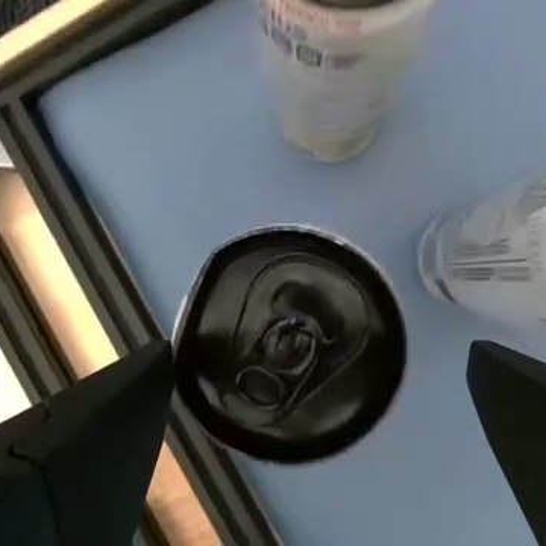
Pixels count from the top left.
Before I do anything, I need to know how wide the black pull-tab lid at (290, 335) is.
5.1 centimeters

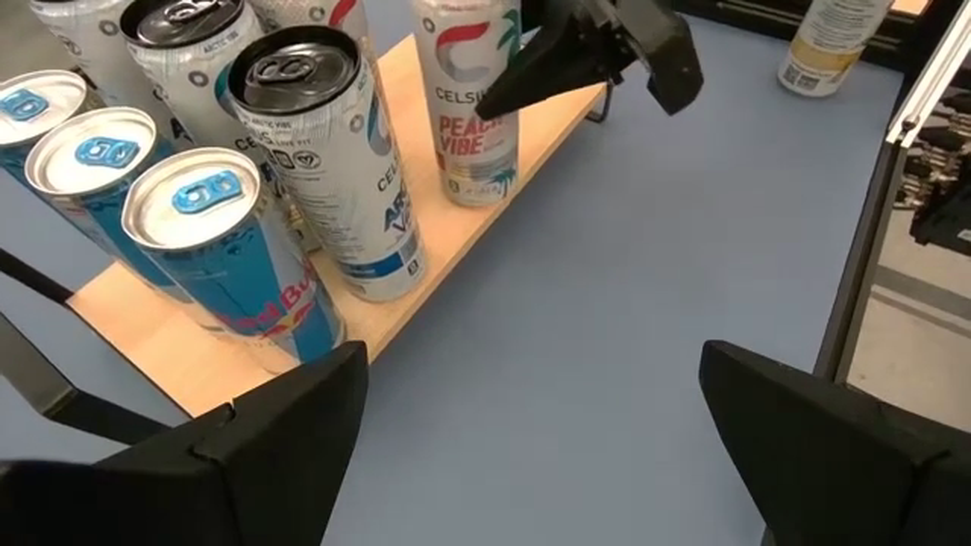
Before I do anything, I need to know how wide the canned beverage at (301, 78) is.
4.9 centimeters

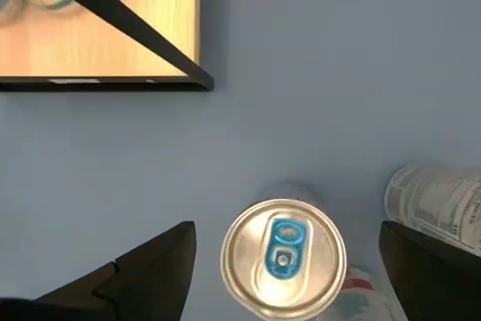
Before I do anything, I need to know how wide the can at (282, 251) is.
4.5 centimeters

